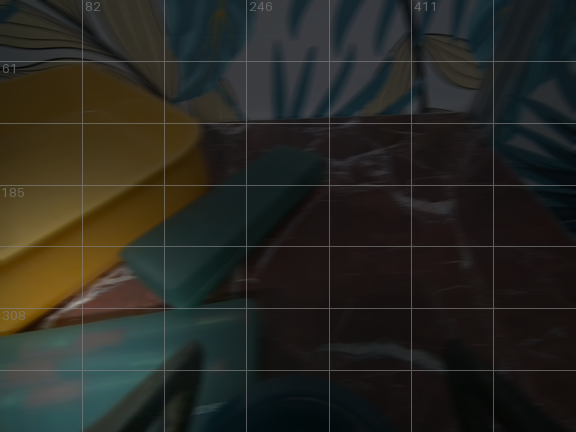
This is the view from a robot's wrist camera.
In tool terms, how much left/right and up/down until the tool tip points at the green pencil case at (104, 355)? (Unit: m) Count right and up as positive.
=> (-0.141, -0.059)
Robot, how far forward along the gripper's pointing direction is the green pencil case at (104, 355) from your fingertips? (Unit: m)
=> 0.038
